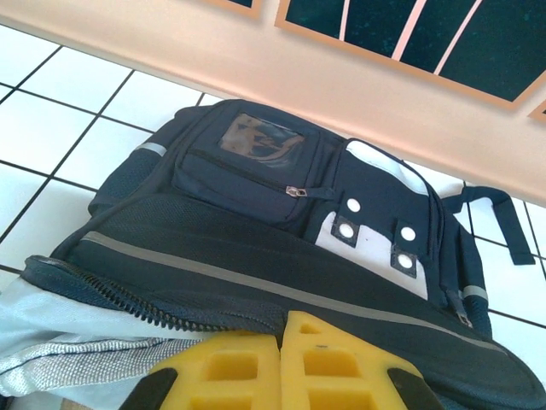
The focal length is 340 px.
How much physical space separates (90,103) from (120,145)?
0.08 metres

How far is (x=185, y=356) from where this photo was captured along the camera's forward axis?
6.8 cm

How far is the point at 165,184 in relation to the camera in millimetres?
284

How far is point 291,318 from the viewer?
0.09 metres

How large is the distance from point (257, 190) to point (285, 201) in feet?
0.09

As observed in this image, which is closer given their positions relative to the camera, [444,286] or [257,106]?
[444,286]

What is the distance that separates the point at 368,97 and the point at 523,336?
34.3 centimetres

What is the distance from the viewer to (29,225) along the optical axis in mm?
315

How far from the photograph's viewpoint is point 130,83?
0.44 m

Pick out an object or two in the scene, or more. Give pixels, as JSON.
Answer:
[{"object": "backpack", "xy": [256, 248]}]

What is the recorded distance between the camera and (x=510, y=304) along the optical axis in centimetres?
39.7

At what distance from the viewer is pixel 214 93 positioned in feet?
1.55

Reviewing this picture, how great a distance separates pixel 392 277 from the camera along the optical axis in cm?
28.5

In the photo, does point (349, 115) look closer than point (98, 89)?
No

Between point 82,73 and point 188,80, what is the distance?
134 millimetres

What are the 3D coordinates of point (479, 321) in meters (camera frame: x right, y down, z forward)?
(0.186, 0.102, 0.300)

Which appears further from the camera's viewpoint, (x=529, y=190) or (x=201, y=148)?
(x=529, y=190)

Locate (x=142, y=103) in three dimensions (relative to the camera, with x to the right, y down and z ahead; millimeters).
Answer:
(-167, -134, 429)
